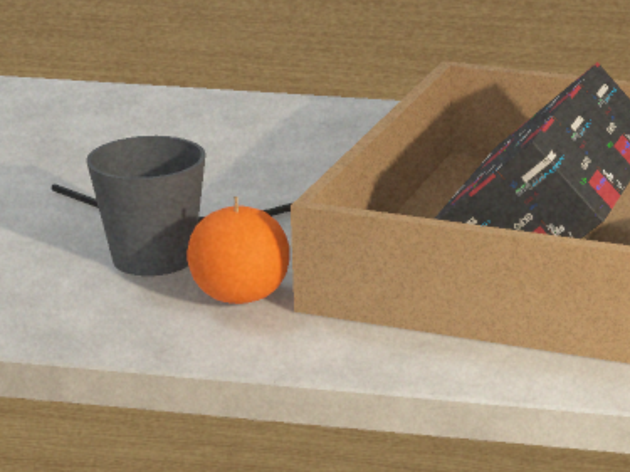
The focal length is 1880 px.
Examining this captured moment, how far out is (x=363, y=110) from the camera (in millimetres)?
1574

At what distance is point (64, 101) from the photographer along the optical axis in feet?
5.283

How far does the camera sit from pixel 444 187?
4.614 ft

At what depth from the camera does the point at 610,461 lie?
98.99 inches

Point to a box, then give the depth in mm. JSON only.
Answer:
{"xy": [560, 163], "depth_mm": 1168}

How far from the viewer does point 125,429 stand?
8.657ft

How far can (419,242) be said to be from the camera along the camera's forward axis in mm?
1172

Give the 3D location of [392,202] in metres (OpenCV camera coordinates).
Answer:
(0.056, -0.024, 1.354)

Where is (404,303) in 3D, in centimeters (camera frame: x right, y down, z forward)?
(5.6, 4.3, 119.4)

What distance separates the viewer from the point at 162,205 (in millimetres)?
1259

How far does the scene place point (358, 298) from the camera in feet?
3.954

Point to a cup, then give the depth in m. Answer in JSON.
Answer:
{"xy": [152, 205], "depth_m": 1.257}

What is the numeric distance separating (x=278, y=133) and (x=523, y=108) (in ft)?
0.700
